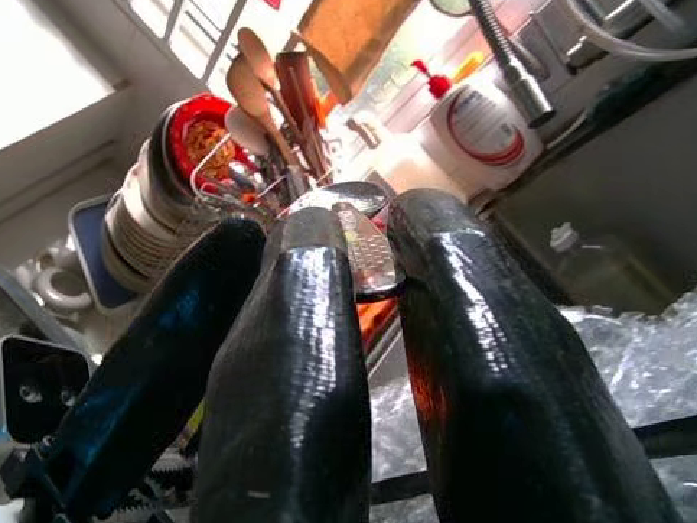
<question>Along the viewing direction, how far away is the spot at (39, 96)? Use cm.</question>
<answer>102.2cm</answer>
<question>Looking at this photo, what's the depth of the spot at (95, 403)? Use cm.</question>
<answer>14.6cm</answer>
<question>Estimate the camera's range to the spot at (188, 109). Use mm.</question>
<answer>903mm</answer>
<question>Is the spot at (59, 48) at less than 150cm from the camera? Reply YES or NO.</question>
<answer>YES</answer>
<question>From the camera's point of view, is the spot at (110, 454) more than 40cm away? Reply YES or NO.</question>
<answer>NO</answer>
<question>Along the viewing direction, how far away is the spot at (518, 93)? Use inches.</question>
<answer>17.2in</answer>
